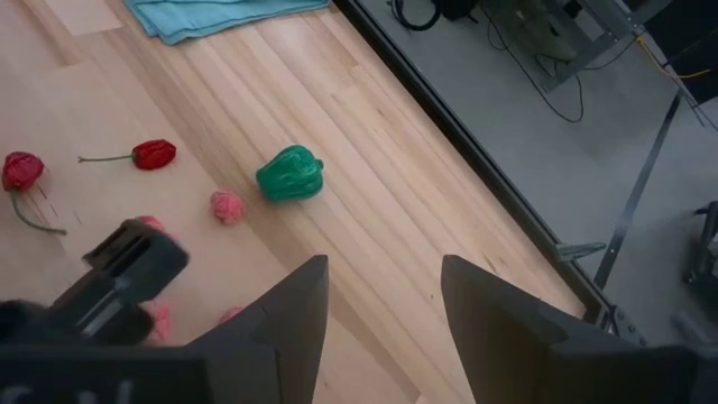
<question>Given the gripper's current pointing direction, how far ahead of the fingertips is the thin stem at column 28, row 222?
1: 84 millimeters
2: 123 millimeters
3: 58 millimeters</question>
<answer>2</answer>
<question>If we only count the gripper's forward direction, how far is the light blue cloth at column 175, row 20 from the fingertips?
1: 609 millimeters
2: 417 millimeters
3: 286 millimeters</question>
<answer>3</answer>
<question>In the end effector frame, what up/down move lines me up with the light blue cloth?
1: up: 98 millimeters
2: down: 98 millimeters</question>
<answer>1</answer>
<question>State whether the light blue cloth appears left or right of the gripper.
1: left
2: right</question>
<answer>1</answer>
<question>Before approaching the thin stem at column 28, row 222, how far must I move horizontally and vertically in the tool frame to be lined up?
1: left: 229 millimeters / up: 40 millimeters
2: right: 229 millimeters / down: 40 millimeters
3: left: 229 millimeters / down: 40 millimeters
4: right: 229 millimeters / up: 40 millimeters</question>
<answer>3</answer>
